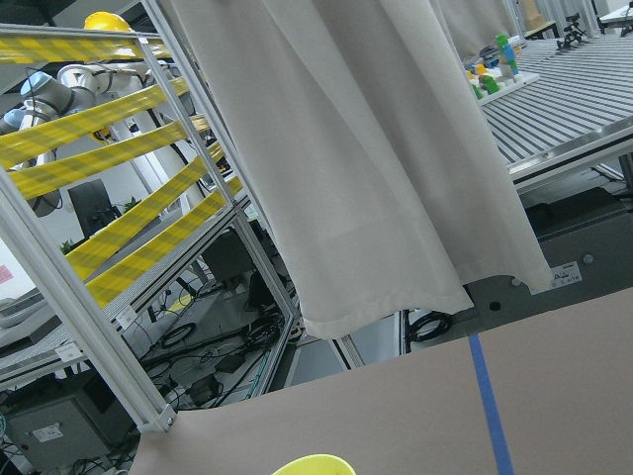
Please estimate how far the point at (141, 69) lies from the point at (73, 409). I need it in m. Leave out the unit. 1.57
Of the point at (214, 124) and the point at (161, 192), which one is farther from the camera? point at (161, 192)
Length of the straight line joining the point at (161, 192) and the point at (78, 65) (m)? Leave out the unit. 0.63
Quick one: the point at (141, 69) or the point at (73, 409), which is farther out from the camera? point at (141, 69)
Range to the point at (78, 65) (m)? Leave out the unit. 1.89
